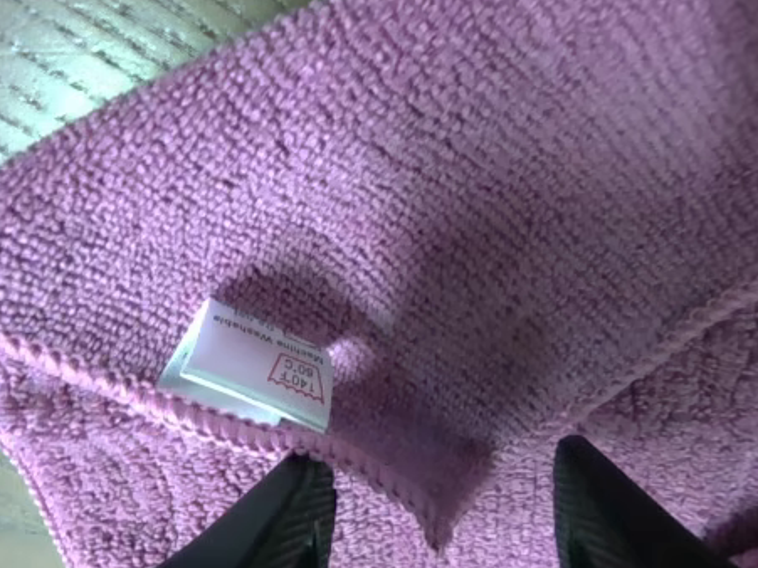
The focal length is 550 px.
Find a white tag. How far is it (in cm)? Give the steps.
Pixel: (246, 367)
Opposite edges: (238, 413), (273, 326)
Size in pixels = √((273 - 238)² + (413 - 326)²) = 94 px
Physical size ≈ 1.5 cm
Depth = focal length · physical size / size in pixels = 550 · 1.5 / 94 = 8.8 cm
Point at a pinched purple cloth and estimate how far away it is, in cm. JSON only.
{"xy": [597, 195], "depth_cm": 8.5}
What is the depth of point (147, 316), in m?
0.092
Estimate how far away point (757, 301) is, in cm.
9.5
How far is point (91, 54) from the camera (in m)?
0.075
